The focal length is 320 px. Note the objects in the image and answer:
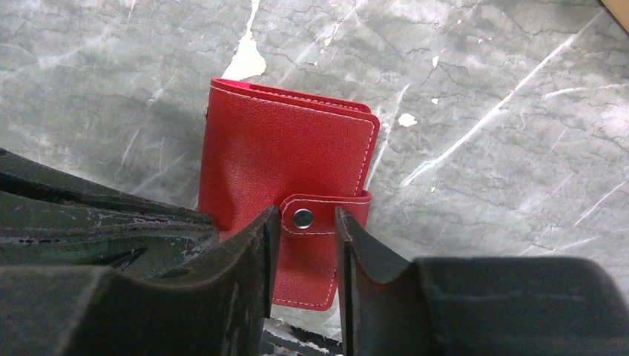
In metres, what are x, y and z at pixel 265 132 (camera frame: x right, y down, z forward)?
(-0.024, -0.019, 0.141)

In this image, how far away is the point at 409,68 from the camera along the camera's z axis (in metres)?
0.147

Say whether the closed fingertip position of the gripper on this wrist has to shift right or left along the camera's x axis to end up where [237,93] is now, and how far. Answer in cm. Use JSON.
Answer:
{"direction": "left", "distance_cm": 2.9}

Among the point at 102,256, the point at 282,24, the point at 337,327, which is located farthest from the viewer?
the point at 337,327

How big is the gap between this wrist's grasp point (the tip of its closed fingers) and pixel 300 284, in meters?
0.040

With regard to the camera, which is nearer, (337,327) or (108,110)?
(108,110)

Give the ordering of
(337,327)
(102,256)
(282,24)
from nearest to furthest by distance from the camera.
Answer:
(102,256)
(282,24)
(337,327)

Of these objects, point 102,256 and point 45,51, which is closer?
point 102,256

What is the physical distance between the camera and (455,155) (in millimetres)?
158

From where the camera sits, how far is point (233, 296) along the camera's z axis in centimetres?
6.8

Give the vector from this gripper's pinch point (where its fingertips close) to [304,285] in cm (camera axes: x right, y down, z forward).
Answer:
(-0.2, 3.7, 1.6)

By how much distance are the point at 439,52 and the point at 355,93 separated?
0.137ft

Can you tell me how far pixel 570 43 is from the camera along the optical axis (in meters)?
0.142

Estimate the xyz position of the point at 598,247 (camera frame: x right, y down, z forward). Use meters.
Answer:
(0.149, 0.038, 0.170)

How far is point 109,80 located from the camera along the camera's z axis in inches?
6.00

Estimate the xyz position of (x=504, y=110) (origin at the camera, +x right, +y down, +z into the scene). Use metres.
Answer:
(0.087, -0.031, 0.151)

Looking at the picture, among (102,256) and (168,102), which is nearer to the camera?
(102,256)

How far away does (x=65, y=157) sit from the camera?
0.164m

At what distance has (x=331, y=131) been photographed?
0.464 feet

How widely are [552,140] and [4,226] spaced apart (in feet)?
0.661

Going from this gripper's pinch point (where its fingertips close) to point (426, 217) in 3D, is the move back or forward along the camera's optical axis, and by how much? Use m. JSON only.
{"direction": "forward", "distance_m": 0.019}

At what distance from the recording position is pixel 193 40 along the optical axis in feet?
0.479

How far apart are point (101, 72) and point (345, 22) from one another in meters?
0.117

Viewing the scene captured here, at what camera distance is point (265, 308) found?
0.348 feet

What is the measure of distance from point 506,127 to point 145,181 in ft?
0.599

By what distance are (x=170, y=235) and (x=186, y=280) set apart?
0.054m
